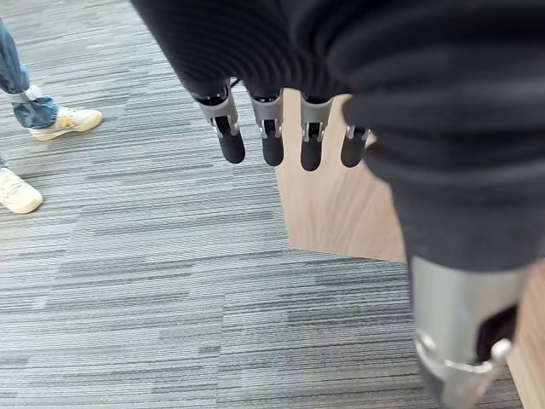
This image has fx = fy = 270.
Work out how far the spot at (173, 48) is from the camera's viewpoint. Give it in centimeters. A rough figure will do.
I'd estimate 7 cm.

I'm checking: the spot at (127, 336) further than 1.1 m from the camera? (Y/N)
N

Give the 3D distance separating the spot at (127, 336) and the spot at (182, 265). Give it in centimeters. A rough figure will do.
Best guess: 18 cm.

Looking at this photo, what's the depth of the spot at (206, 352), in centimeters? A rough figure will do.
53 cm.

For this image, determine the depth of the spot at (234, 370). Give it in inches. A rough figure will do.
20 in from the camera.

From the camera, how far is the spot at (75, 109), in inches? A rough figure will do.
37 in, roughly.

